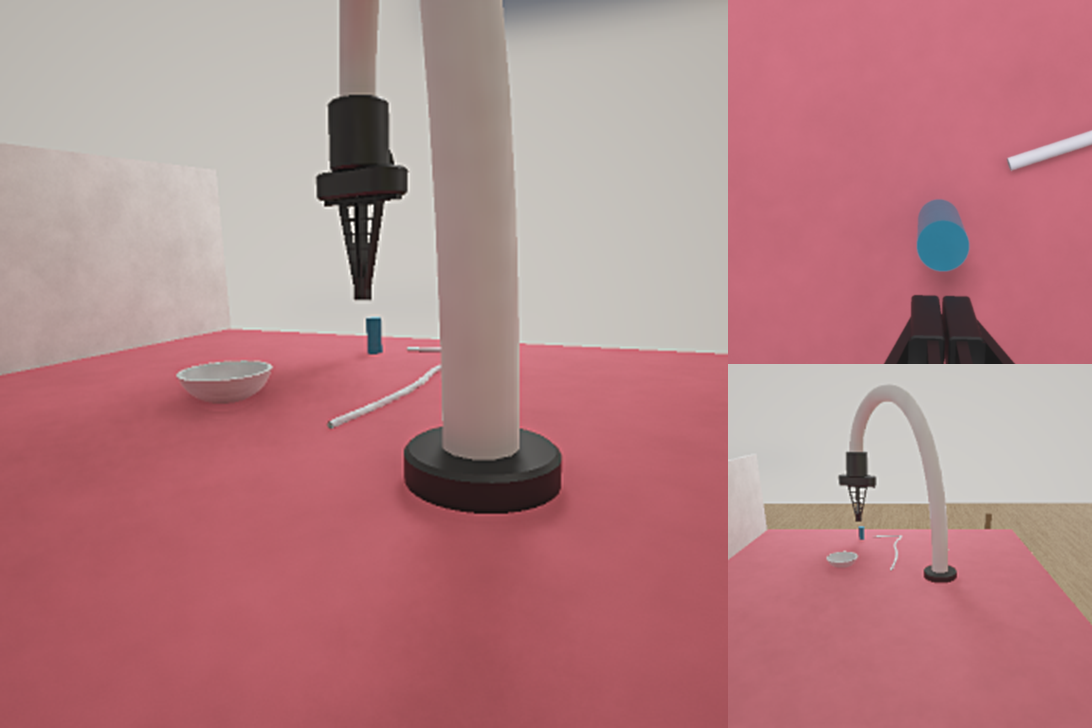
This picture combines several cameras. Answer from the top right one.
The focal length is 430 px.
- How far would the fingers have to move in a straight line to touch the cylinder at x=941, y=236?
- 32 mm.
